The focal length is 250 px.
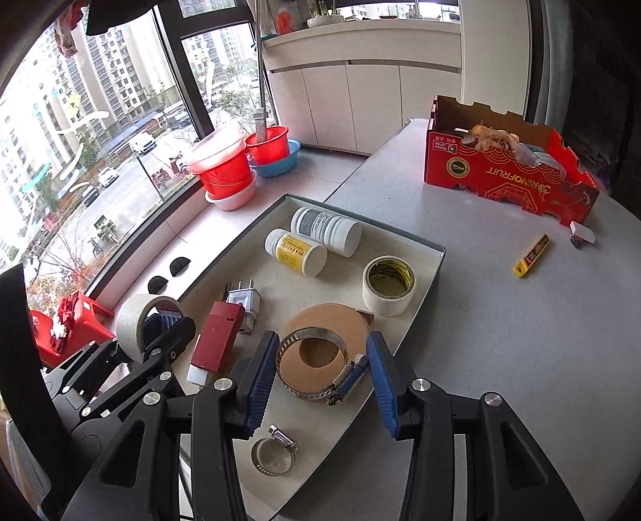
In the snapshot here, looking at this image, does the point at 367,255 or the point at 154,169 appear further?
the point at 154,169

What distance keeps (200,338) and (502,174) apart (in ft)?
1.355

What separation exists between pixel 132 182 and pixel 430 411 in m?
1.590

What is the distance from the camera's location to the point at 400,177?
35.1cm

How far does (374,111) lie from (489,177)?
104.4 cm

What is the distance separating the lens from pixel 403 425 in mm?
62

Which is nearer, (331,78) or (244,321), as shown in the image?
(244,321)

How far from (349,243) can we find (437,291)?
0.337ft

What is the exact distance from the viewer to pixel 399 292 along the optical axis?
0.232 meters

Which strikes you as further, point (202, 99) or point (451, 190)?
point (202, 99)

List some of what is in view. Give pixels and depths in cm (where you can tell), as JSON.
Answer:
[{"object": "yellow-cored tape", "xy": [389, 285], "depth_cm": 23.6}, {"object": "plug", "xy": [244, 303], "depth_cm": 23.0}, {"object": "tan ring", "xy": [321, 321]}, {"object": "large hose clamp", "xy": [321, 369], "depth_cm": 17.4}, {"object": "red box", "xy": [218, 337], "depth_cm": 19.9}, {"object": "tray", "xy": [431, 257], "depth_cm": 23.0}]

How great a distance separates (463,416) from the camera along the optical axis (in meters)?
0.062

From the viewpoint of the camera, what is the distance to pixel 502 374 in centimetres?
16.7

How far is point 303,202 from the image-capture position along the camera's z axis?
0.967 ft

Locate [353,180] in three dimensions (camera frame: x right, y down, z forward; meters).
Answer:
(0.046, -0.144, 0.360)

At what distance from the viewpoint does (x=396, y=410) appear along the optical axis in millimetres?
68

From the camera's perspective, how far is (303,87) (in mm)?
1130

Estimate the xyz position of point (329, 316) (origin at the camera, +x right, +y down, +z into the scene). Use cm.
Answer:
(0.5, 3.5, 20.1)
